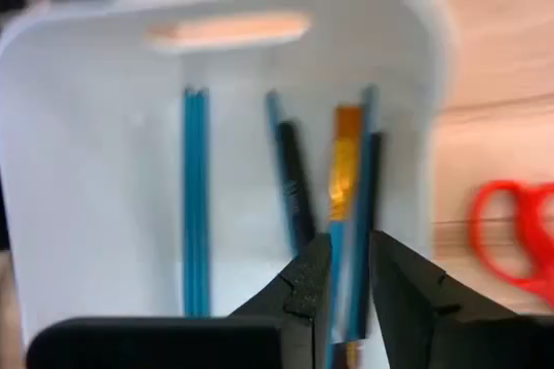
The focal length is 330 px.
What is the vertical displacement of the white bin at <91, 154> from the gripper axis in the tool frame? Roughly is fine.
Up 2 cm.
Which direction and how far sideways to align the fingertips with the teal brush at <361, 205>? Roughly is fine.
Right 1 cm.
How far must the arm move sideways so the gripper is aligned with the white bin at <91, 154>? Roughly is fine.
Left 12 cm.
